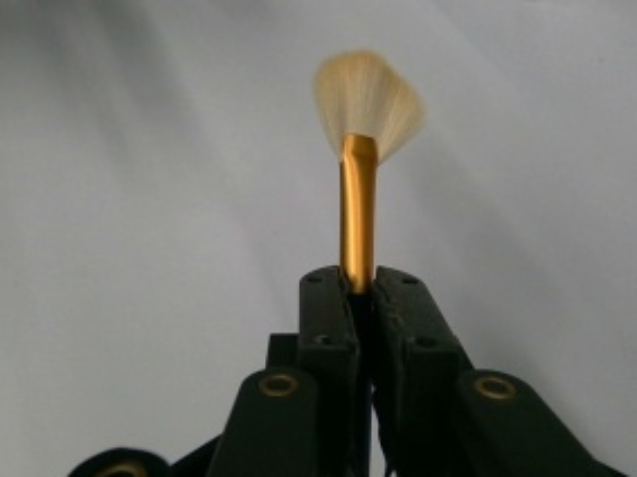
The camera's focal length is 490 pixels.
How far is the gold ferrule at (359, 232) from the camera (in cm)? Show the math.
Physical span: about 2.9 cm
Edge pixels: (359, 136), (359, 293)
Span in pixels = 293 - 136 = 157 px
Depth = focal length * physical span / span in pixels = 490 * 2.9 / 157 = 9.1 cm
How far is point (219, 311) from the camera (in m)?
0.182
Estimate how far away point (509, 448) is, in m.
0.056
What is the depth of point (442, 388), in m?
0.071
